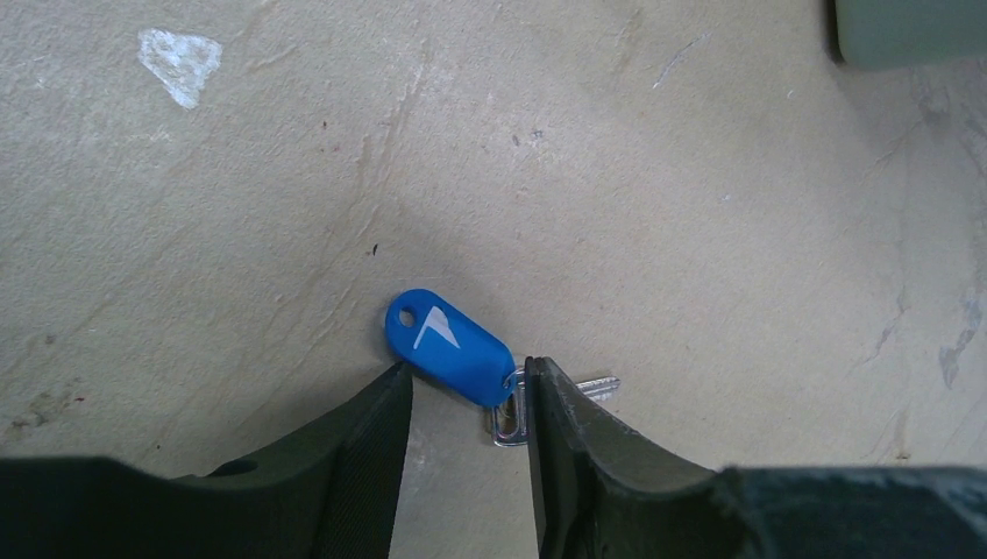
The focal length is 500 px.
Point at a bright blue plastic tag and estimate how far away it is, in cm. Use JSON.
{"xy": [440, 340], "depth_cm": 14.4}
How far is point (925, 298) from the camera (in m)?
0.286
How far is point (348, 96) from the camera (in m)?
0.134
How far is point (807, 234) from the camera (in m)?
0.230
